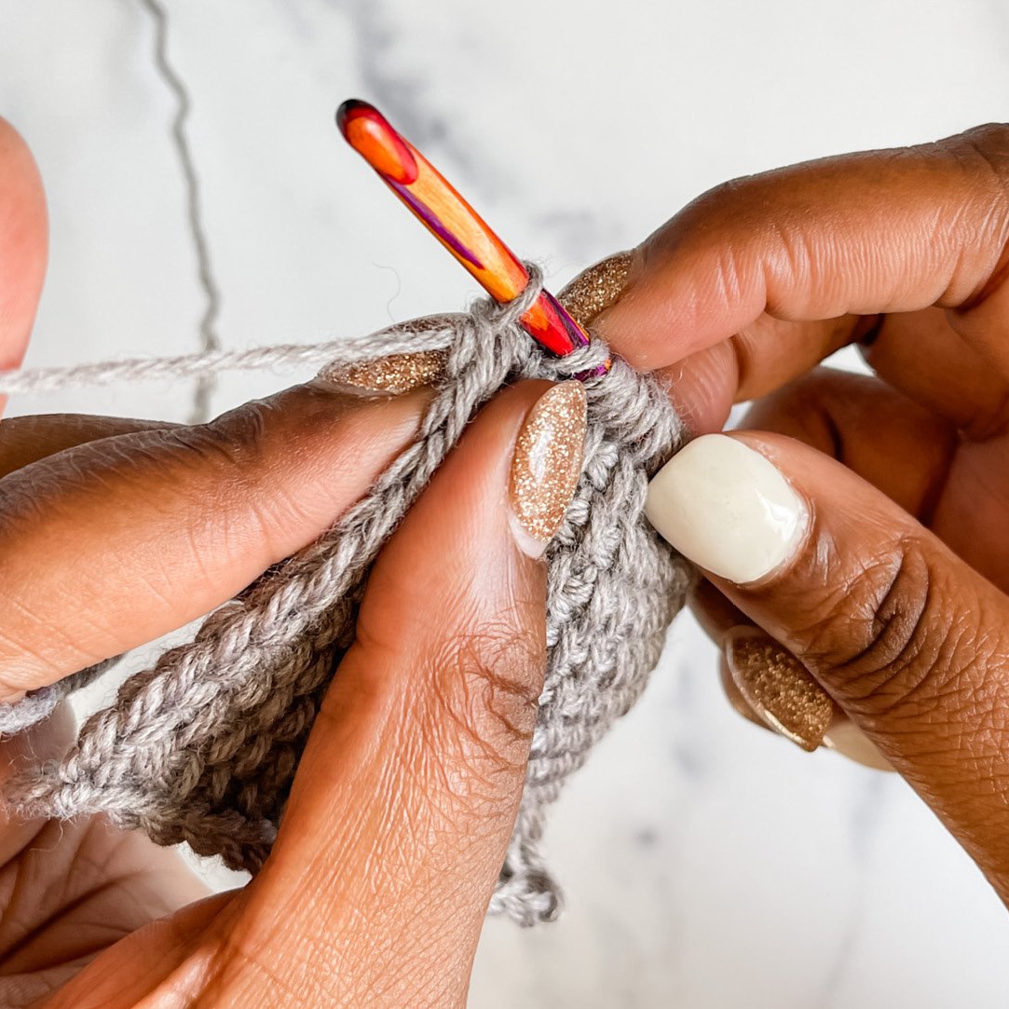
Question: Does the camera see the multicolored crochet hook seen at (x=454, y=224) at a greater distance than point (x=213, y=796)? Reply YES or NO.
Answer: NO.

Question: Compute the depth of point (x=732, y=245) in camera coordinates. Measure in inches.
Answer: 7.3 inches.

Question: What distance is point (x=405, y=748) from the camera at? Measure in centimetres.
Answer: 16.4 centimetres.

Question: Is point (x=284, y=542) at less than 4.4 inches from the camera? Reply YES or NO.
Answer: NO.

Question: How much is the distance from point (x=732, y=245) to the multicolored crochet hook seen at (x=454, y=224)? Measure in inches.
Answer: 1.8 inches.

